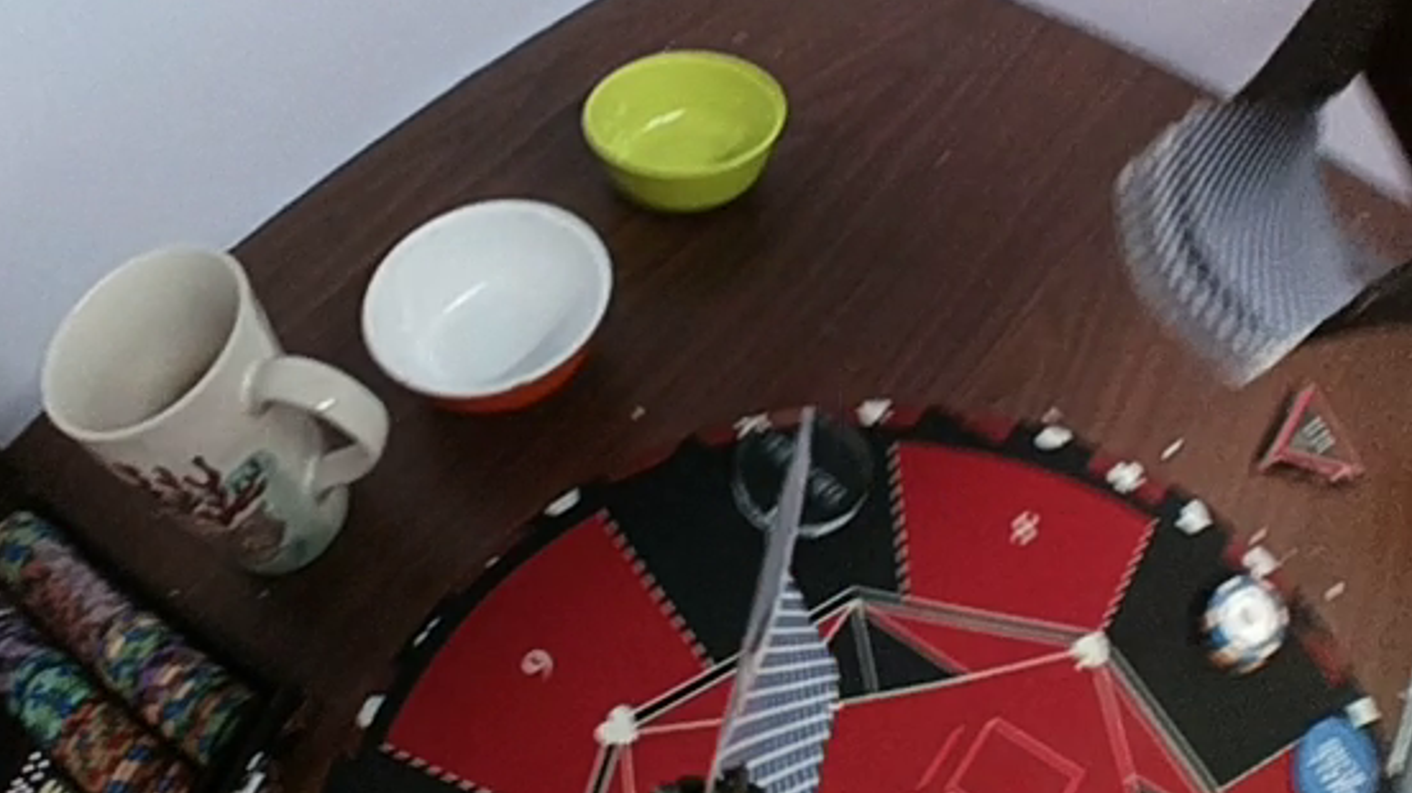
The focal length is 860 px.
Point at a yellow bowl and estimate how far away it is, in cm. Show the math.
Pixel: (684, 126)
Edges: (584, 131), (778, 131)
Span in the image = 778 - 584 = 194 px
Real span ~ 11.2 cm
Depth = focal length * real span / span in the image = 860 * 11.2 / 194 = 49.6 cm
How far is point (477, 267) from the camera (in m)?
0.426
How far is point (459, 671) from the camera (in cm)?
33.6
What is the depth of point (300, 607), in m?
0.354
